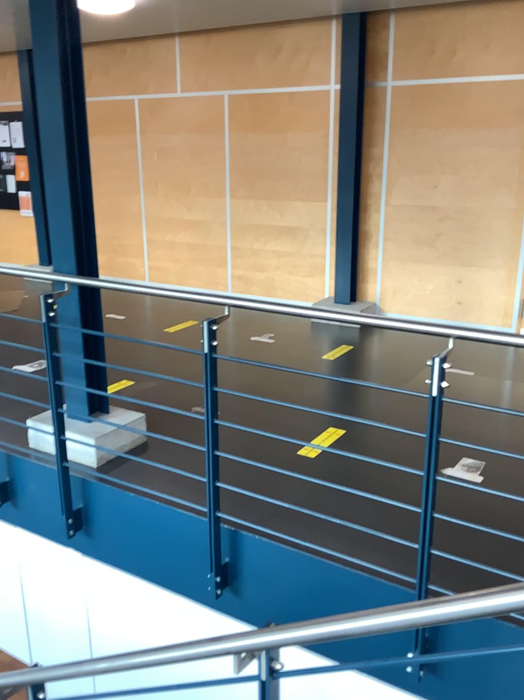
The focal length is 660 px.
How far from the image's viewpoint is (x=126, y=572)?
3.23 m

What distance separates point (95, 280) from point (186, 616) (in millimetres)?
1595

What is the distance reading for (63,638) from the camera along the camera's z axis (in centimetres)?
367

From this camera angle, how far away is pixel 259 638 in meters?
1.37

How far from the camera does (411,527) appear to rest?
2715 millimetres

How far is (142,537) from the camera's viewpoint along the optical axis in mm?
3115

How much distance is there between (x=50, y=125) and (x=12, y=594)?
8.53ft

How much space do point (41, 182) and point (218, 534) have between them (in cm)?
189

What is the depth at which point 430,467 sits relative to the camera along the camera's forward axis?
2131 mm

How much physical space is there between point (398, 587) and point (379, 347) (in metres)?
2.47

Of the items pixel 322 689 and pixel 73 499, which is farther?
pixel 73 499

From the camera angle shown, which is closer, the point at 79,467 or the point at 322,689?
the point at 322,689

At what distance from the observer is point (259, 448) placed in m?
3.46

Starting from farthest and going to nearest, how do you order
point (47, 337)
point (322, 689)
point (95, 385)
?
1. point (95, 385)
2. point (47, 337)
3. point (322, 689)

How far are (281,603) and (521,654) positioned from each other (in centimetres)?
96

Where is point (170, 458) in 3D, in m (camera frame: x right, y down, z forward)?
(-0.46, 0.55, 3.39)

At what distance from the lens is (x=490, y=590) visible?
41.8 inches

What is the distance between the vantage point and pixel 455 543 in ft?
8.31

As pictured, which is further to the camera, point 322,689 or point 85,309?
point 85,309

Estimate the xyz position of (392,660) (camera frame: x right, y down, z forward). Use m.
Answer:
(0.50, 1.20, 2.56)

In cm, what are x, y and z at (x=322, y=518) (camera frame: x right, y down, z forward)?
(26, 71, 282)

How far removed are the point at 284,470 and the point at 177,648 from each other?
67.7 inches

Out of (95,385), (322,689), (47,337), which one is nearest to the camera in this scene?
(322,689)
